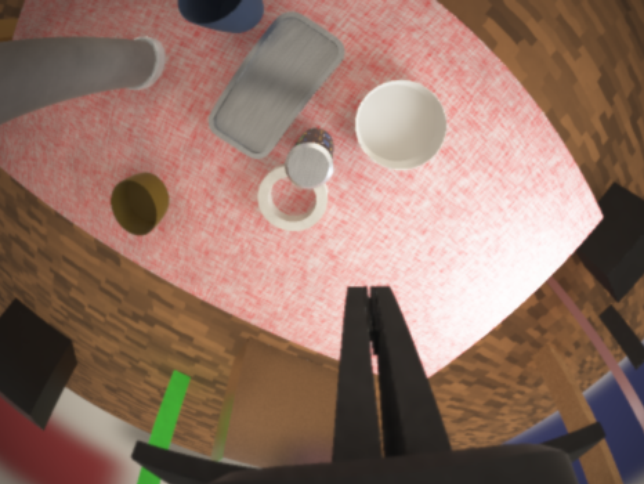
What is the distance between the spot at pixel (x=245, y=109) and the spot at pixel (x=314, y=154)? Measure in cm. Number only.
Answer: 17.3
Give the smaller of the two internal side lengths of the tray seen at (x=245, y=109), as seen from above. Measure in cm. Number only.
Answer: 9.6
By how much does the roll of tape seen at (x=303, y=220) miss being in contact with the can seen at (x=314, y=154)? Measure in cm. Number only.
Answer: 0.8
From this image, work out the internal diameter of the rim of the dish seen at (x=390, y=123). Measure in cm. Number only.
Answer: 12.8
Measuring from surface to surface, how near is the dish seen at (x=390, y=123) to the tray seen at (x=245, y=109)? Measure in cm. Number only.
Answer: 5.8
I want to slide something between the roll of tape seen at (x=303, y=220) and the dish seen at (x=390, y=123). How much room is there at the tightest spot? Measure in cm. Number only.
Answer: 7.9
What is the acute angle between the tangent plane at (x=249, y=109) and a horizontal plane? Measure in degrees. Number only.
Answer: 0
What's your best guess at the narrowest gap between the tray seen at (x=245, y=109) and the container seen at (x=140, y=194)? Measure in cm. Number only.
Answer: 13.7
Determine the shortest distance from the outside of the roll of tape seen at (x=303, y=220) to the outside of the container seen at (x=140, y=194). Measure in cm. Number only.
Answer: 17.2
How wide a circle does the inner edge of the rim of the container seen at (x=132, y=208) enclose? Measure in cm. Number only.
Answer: 10.3
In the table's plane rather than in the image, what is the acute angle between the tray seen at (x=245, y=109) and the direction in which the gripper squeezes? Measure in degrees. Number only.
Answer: 51
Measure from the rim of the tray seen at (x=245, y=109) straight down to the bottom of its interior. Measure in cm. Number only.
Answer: 1.1
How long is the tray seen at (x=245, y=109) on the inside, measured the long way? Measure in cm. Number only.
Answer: 19.8
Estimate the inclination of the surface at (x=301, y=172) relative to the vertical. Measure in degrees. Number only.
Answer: 90
